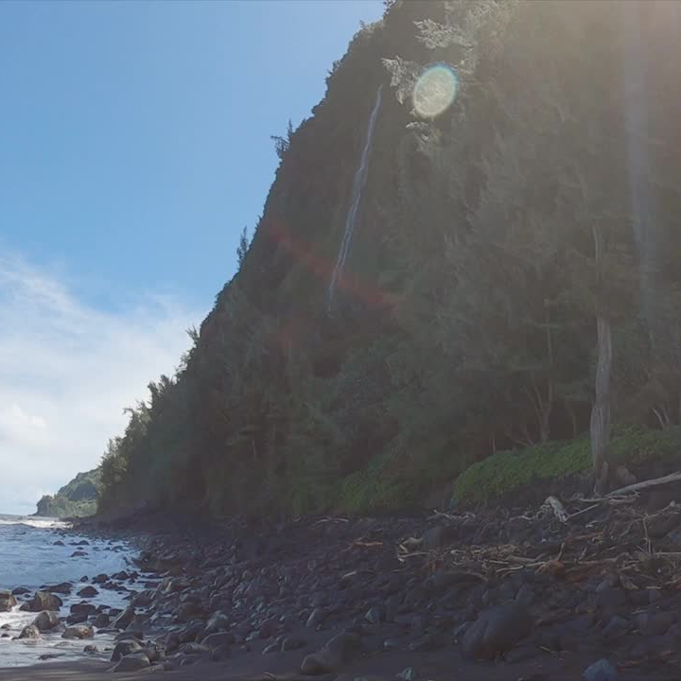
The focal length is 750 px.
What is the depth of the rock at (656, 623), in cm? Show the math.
Edges: (634, 623), (673, 621)
Real size ≈ 23.9 cm
Size in pixels = √((673 − 634)² + (623 − 621)²) = 39 px
Distance from the camera = focal length × real size ÷ size in pixels = 750 × 23.9 ÷ 39 = 459.6 cm
